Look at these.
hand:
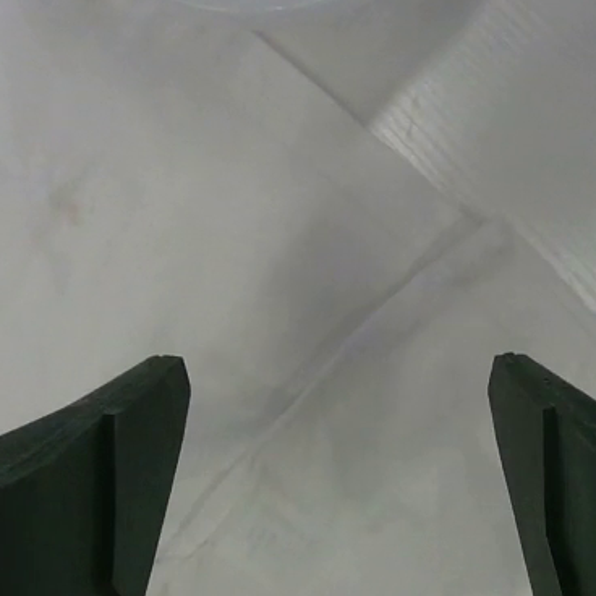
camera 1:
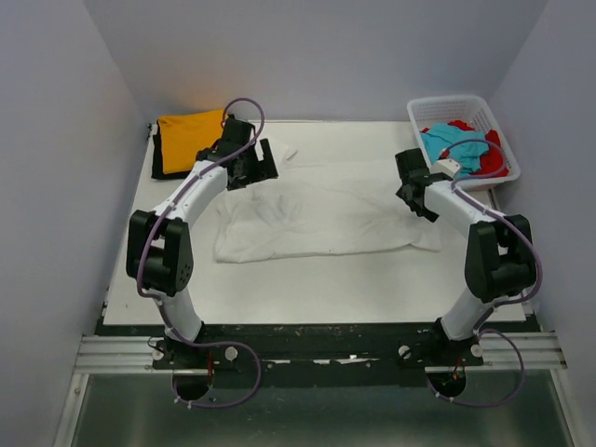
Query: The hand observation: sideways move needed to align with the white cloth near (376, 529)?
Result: right: 1.0 centimetres
